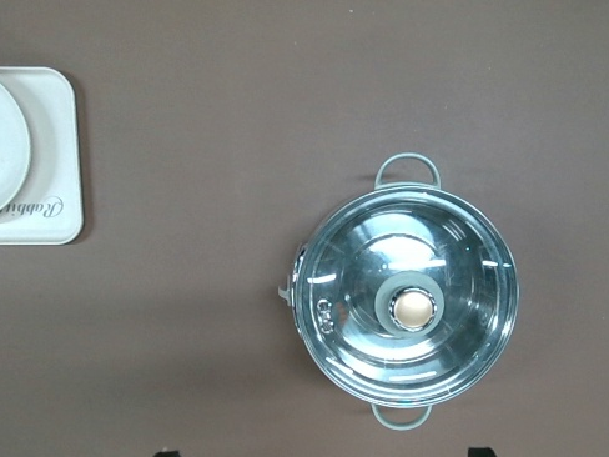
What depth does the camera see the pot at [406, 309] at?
46.6 cm

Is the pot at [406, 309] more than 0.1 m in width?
yes

